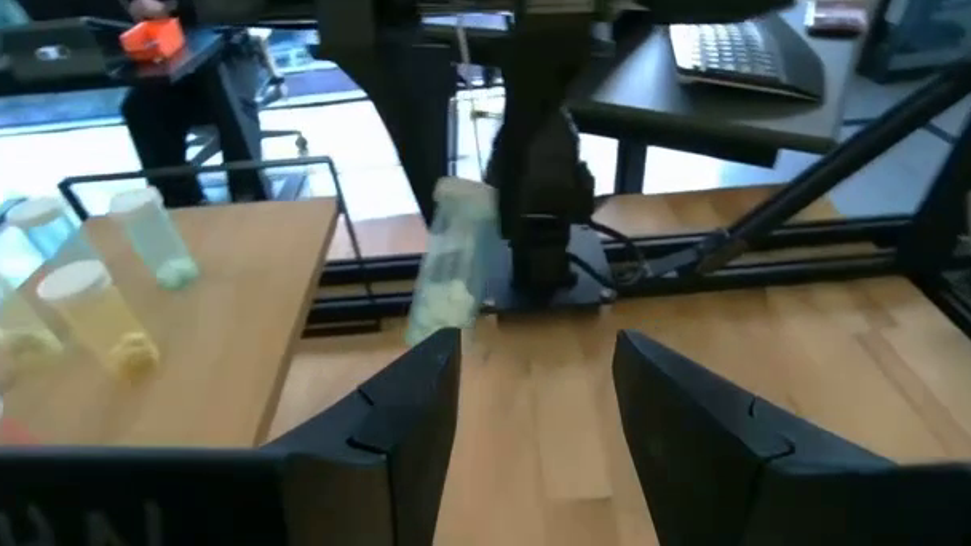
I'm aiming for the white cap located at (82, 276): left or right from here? left
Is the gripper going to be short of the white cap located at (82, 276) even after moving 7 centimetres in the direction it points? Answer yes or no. Yes
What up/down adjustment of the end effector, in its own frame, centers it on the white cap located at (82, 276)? Down 3.2 centimetres
